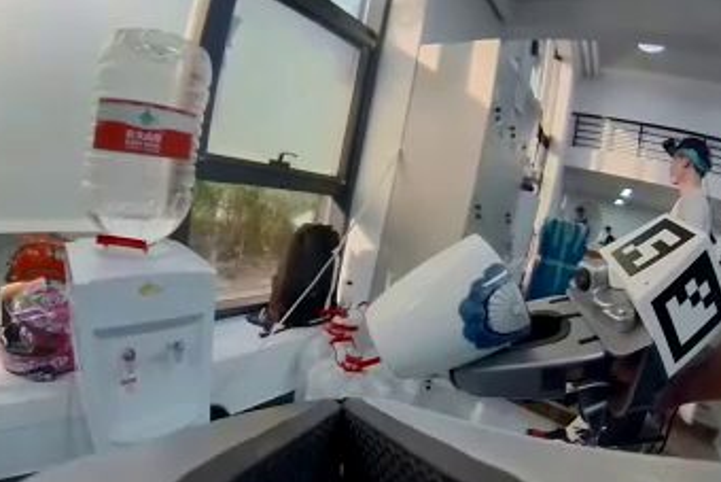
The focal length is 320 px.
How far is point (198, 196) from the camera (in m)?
1.29
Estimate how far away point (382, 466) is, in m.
0.08
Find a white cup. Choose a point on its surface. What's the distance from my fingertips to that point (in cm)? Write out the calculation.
Where the fingertips would meet: pixel (365, 383), depth: about 11.0 cm
White cup: pixel (456, 306), depth: about 18.4 cm
Ahead = object depth - fingertip depth = 18.4 - 11.0 = 7.4 cm
Right of the fingertips: about 6.0 cm
Down from the fingertips: about -1.1 cm
Distance = sqrt(ahead^2 + right^2 + down^2) = sqrt(7.4^2 + 6.0^2 + (-1.1)^2) = 9.6 cm
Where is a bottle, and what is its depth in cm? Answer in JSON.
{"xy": [155, 77], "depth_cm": 53.7}
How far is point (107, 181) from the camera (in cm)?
53.9
